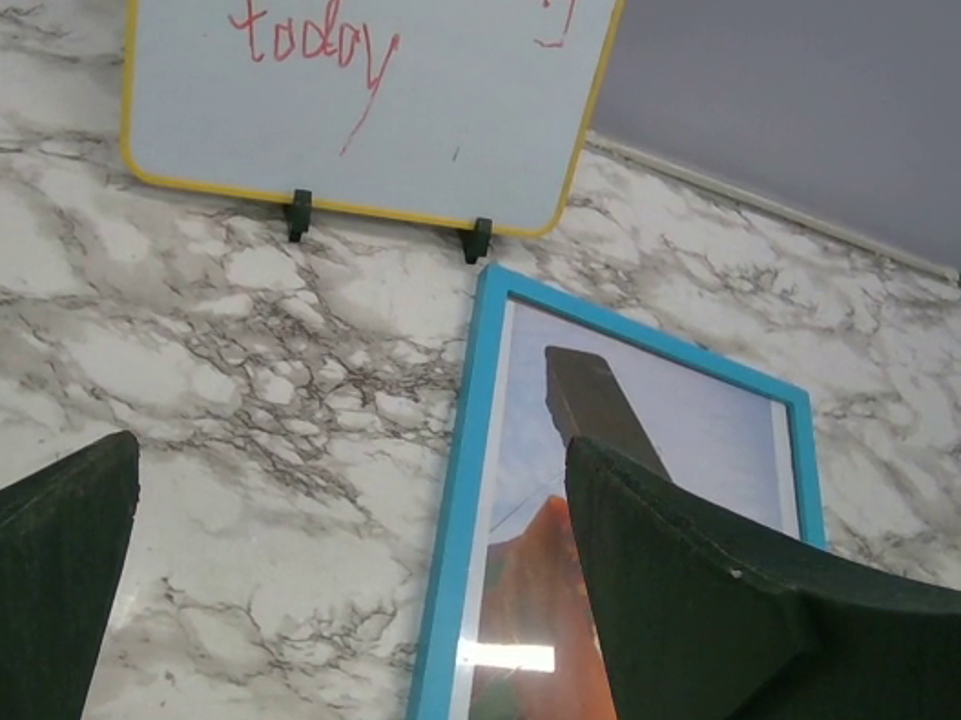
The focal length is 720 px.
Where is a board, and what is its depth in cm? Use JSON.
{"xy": [387, 64], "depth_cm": 51.6}
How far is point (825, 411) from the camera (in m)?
0.689
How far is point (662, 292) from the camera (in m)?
0.681
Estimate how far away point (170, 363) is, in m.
0.483
